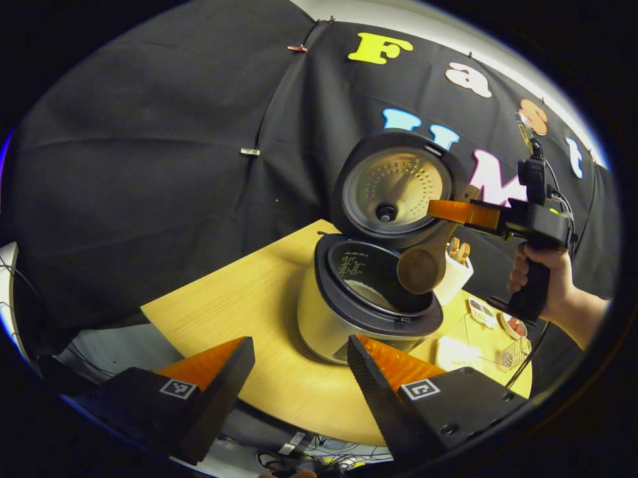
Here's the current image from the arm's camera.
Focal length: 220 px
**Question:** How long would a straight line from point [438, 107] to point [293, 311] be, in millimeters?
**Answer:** Approximately 991mm.

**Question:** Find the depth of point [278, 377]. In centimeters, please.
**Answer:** Approximately 24.6cm.

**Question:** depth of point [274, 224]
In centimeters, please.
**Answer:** Approximately 98.2cm.

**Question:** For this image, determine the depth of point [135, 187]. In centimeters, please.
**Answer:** Approximately 44.0cm.

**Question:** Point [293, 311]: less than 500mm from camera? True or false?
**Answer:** True.

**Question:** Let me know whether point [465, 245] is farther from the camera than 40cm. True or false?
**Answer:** True.

